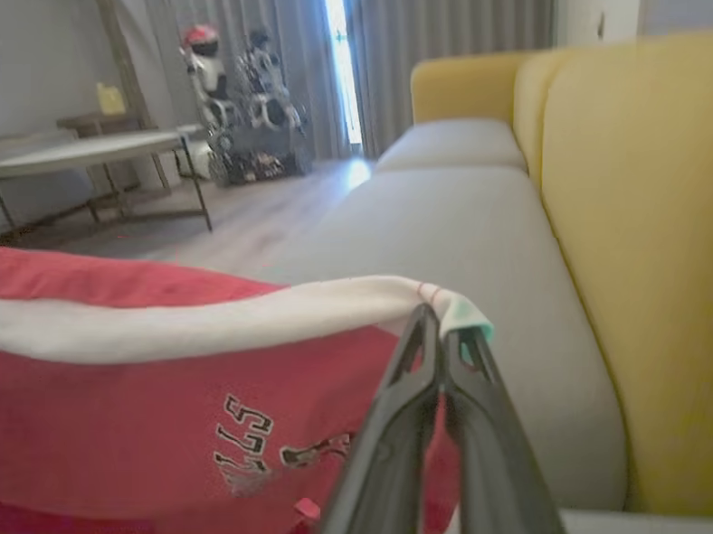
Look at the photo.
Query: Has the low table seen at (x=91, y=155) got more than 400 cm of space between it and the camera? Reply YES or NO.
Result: NO.
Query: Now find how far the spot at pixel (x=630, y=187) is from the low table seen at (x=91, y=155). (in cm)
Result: 206.4
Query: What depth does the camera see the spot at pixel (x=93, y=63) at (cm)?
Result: 325.4
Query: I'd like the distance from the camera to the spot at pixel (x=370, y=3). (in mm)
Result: 3312
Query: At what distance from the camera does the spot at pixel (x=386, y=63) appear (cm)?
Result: 344.2
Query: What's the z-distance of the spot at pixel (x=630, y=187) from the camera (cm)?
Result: 48.0
